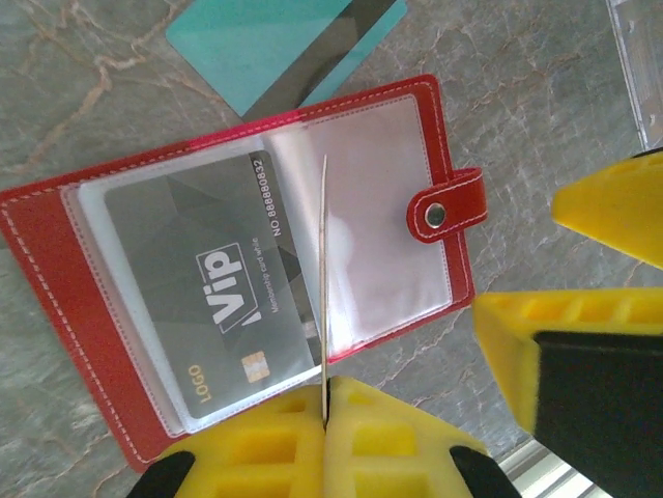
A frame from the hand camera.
Input: In this picture, how far from the camera is the grey VIP card at pixel (x=203, y=230) in cm? Answer in a sentence.
Output: The camera sees the grey VIP card at pixel (x=203, y=230) at a depth of 13.5 cm.
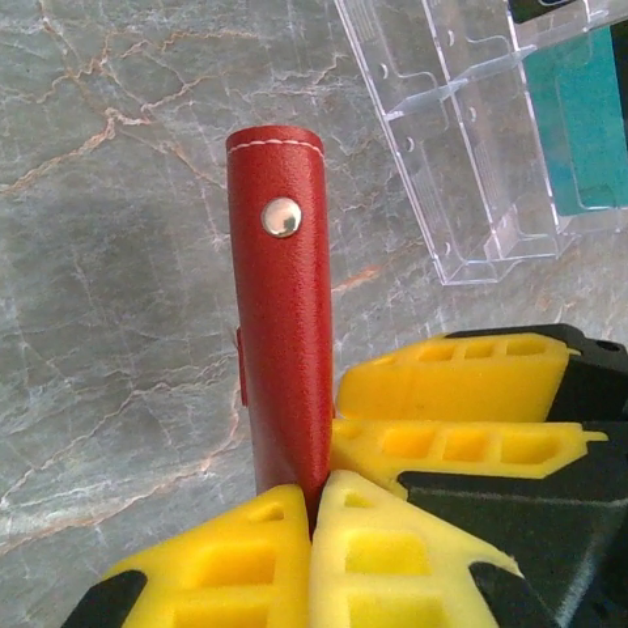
Input: In this picture, how far from the camera is the teal credit card at pixel (x=599, y=85) in cm? Answer in a sentence.
Output: The camera sees the teal credit card at pixel (x=599, y=85) at a depth of 22.7 cm.
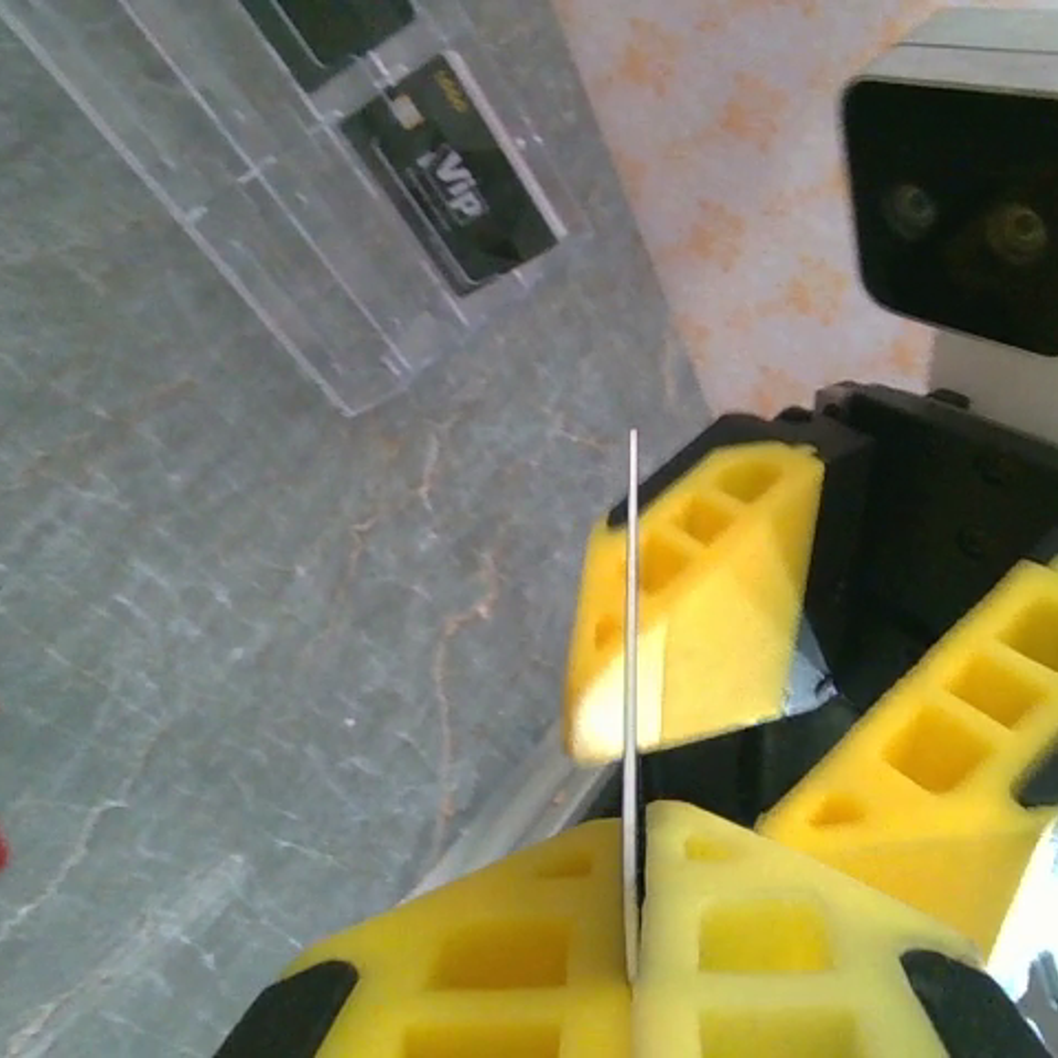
Input: In this picture, how far from the camera is the dark card at pixel (x=424, y=137) in cm? Answer in a sentence.
Output: The camera sees the dark card at pixel (x=424, y=137) at a depth of 35.1 cm.
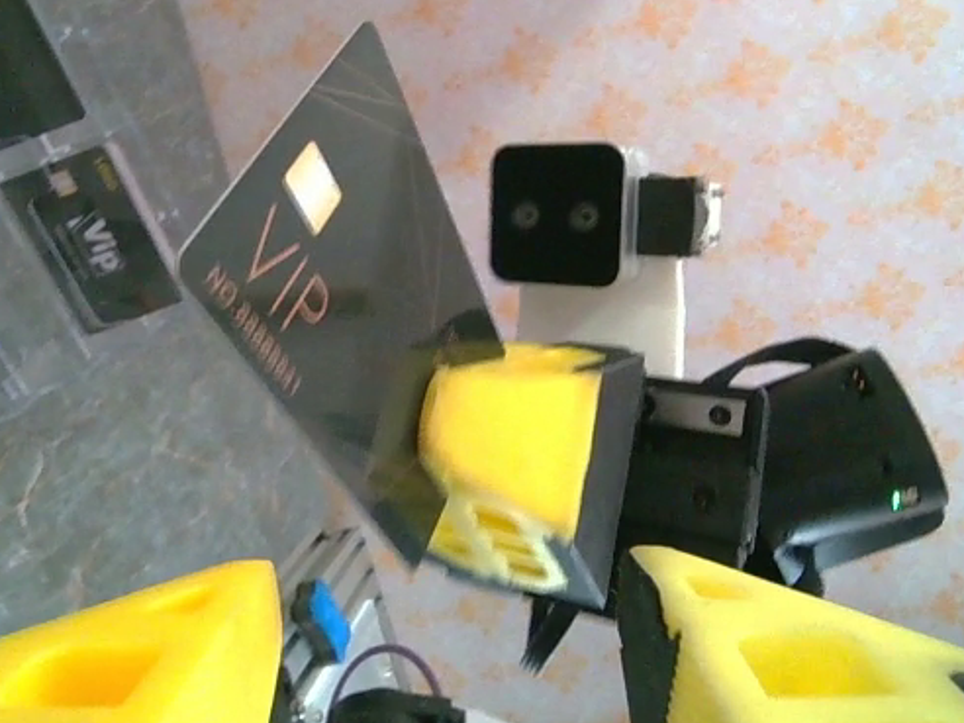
Input: In this picture, how far from the camera is the dark card at pixel (x=75, y=208) in cm? Answer in a sentence.
Output: The camera sees the dark card at pixel (x=75, y=208) at a depth of 37.0 cm.
